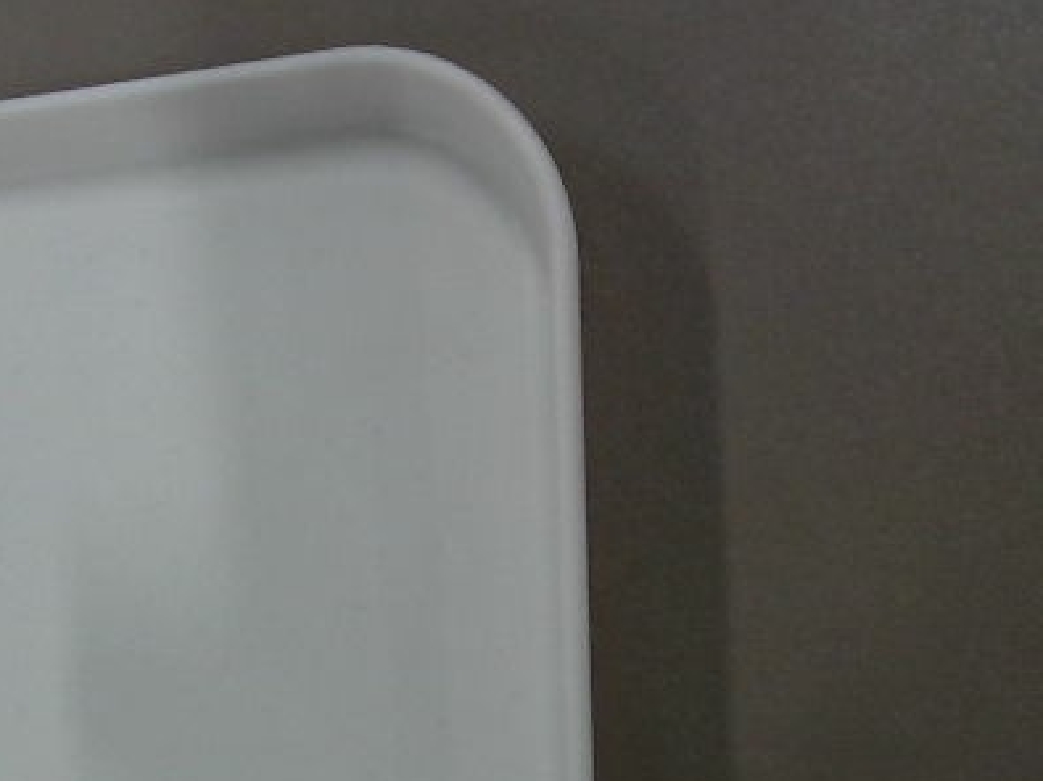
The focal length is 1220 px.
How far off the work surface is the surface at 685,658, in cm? 0.0cm
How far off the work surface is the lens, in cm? 17.2cm
